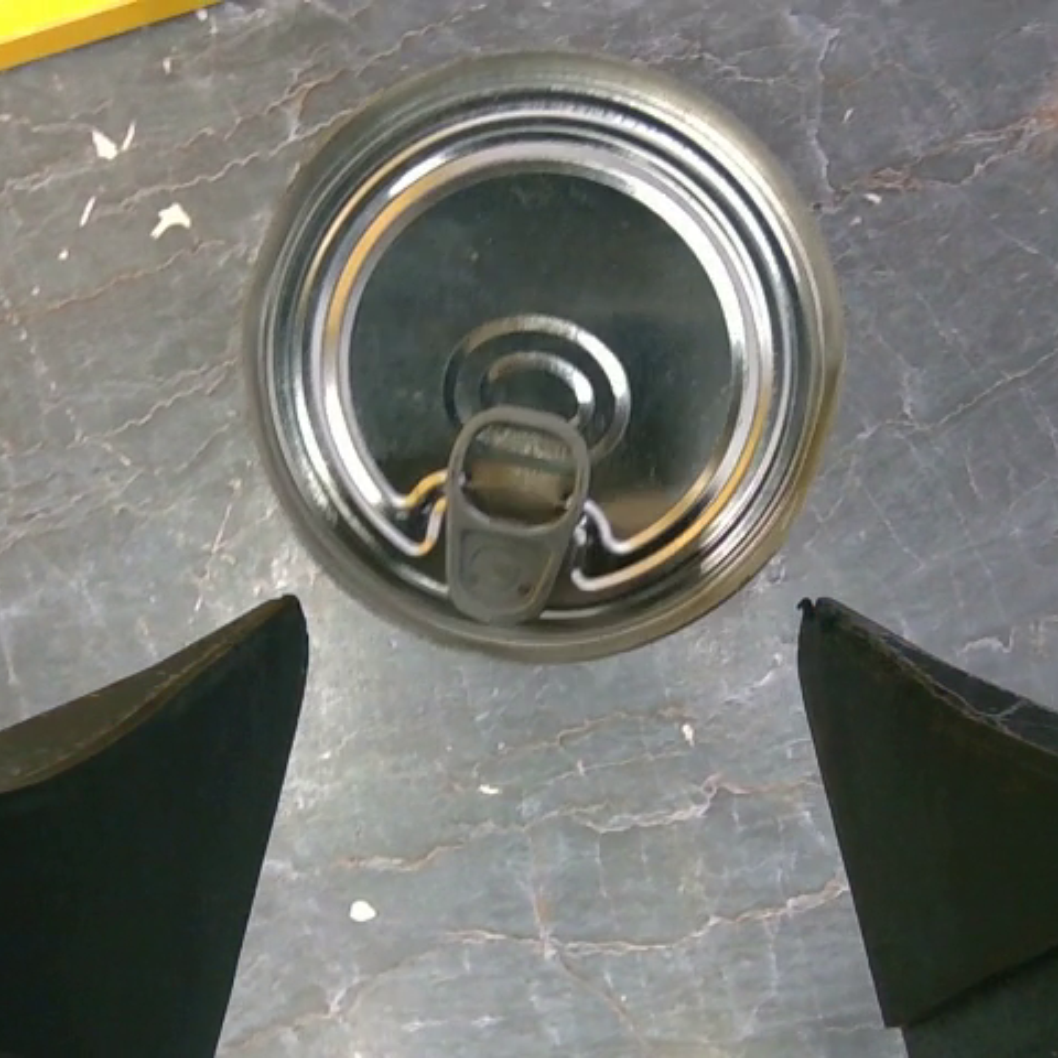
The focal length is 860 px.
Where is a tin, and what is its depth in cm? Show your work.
Pixel: (547, 329)
Edge pixels: (254, 282), (827, 425)
Span in pixels = √((827 - 254)² + (425 - 282)²) = 591 px
Physical span ≈ 8.4 cm
Distance from the camera = focal length × physical span / span in pixels = 860 × 8.4 / 591 = 12.2 cm
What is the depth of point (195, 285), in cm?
22.8
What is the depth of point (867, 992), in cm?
25.6
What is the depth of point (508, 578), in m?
0.127
